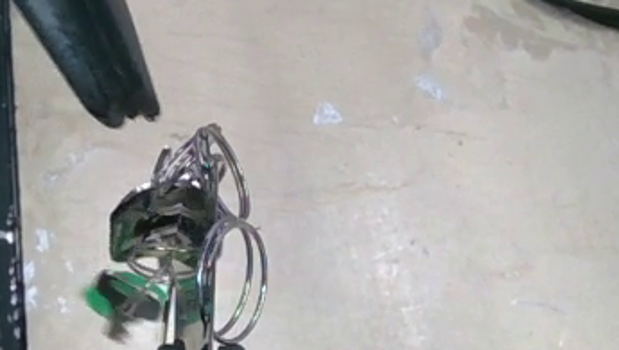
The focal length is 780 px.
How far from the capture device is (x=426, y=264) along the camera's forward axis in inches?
17.04

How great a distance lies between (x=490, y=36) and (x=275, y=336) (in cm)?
24.9

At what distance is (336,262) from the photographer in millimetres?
423

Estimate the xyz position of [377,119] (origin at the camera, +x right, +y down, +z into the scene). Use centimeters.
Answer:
(3.9, -3.3, 47.2)

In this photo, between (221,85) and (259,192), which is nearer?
(259,192)

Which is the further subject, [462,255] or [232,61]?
[232,61]

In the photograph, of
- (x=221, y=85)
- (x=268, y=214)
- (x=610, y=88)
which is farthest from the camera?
(x=610, y=88)

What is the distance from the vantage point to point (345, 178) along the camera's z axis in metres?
0.449

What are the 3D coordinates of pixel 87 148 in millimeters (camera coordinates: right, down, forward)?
(-125, -15, 426)

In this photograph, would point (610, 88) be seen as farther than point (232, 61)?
Yes

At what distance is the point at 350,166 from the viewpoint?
0.454 meters

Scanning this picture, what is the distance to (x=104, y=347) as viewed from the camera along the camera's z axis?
1.237 ft

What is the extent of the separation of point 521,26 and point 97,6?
1.572 feet

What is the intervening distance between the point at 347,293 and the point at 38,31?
343 millimetres

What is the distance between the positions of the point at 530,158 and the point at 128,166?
0.775ft

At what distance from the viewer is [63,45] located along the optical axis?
0.280 feet

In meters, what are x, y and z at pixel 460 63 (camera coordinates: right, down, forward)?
(0.092, -0.069, 0.504)

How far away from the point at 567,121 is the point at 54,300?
12.73 inches

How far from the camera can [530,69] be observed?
51.3 cm

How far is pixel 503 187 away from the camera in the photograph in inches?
18.37

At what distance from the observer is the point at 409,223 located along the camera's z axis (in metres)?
0.443

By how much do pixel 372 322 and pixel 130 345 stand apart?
126 millimetres

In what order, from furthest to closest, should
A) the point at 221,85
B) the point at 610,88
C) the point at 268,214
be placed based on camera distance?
the point at 610,88, the point at 221,85, the point at 268,214
